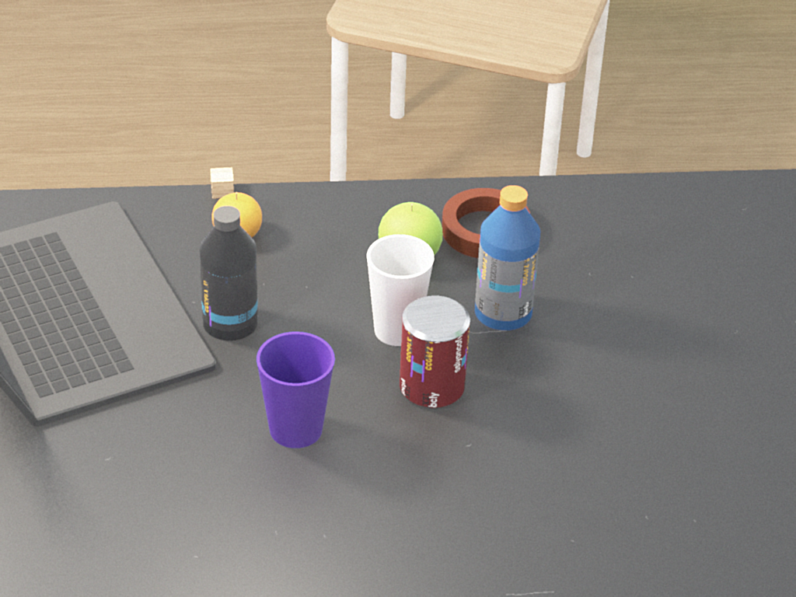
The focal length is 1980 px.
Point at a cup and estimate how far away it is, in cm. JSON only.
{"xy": [295, 386], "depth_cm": 209.0}
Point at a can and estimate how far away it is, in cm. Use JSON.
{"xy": [434, 351], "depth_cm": 215.9}
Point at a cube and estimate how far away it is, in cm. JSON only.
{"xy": [221, 182], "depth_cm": 247.2}
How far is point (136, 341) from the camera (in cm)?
227.1
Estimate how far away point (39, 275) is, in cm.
234.9
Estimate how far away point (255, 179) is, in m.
3.771
